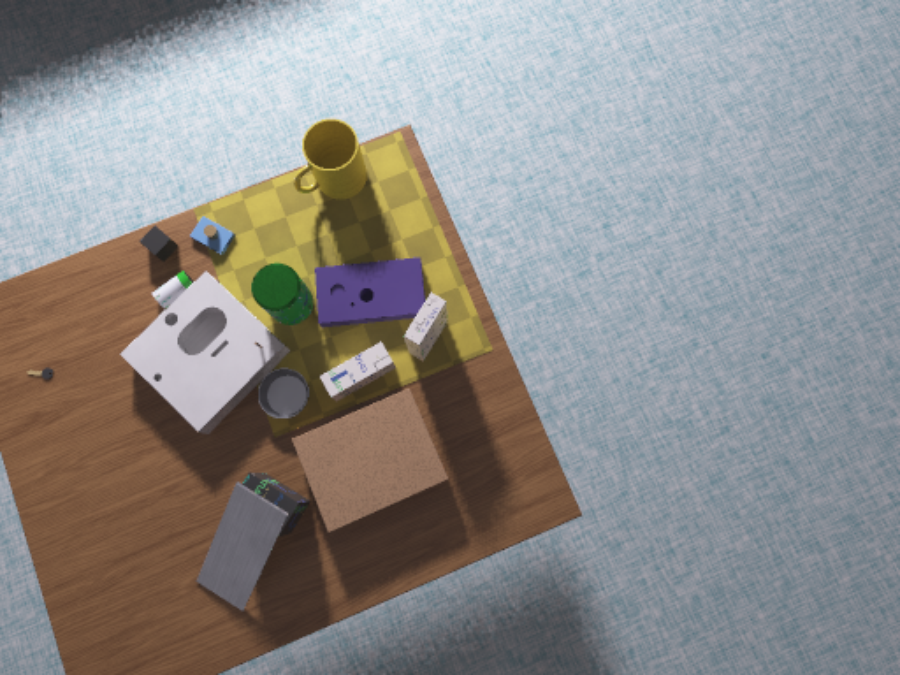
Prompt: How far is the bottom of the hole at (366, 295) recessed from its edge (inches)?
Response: 1 inch

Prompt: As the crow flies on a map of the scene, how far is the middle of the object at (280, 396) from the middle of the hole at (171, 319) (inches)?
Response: 8 inches

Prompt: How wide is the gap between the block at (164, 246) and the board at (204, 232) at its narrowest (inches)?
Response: 1 inch

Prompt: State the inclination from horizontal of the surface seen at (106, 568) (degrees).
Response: 0 deg

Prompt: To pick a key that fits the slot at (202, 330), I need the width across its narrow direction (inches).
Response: 2 inches

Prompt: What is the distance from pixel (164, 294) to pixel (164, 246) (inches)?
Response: 3 inches

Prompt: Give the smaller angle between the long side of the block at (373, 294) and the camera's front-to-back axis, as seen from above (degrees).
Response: 85 deg

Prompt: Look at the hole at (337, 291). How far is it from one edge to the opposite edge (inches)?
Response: 1 inch

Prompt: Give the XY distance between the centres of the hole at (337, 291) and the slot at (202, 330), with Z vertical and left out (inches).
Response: 9 inches

